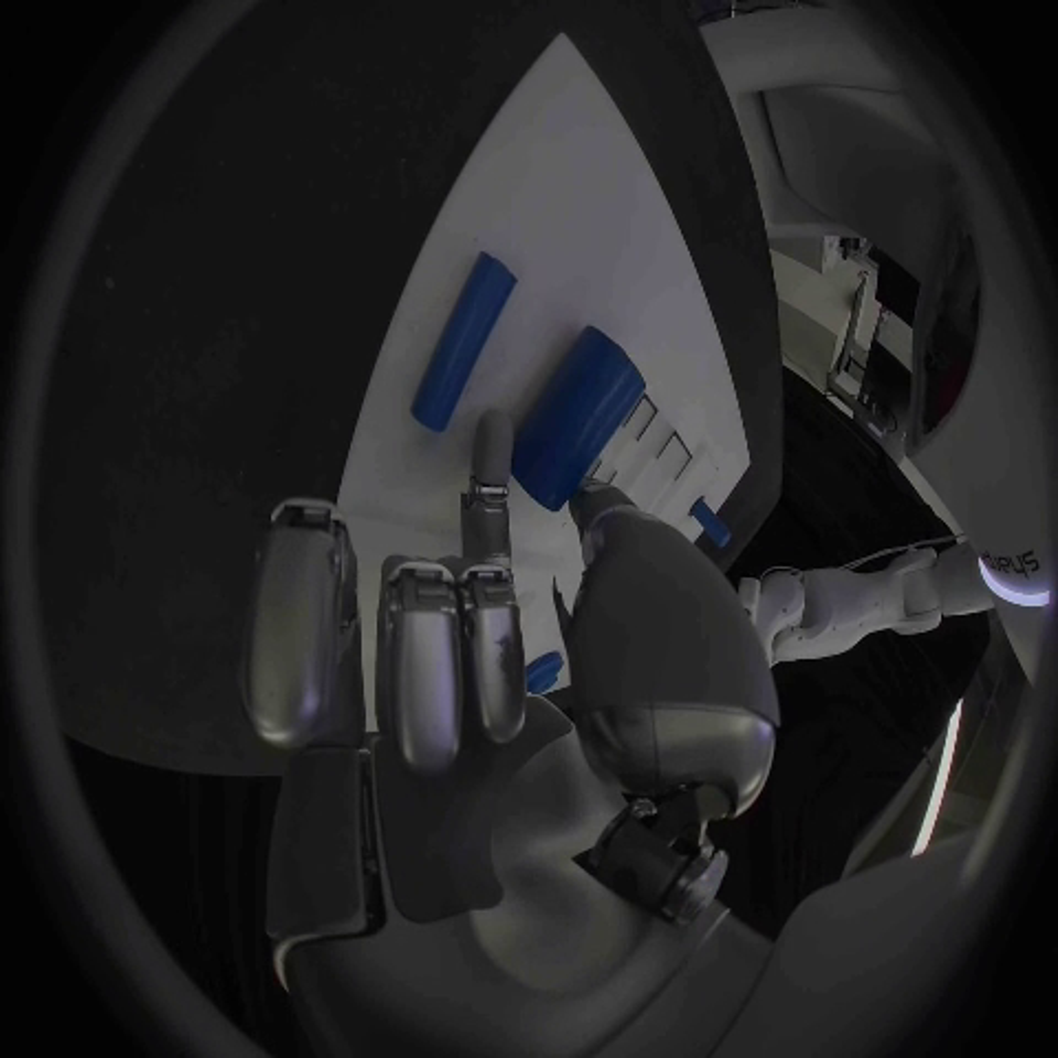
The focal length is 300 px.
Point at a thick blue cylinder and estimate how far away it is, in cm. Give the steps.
Location: (490, 285)
Endpoints: (422, 424), (499, 263)
Apparent size = sqrt((499 - 422)^2 + (424 - 263)^2) = 178 px
True size ≈ 5.1 cm
Distance = focal length * true size / apparent size = 300 * 5.1 / 178 = 8.6 cm
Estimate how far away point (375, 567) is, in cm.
13.2
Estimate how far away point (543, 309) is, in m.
0.108
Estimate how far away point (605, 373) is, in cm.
10.7
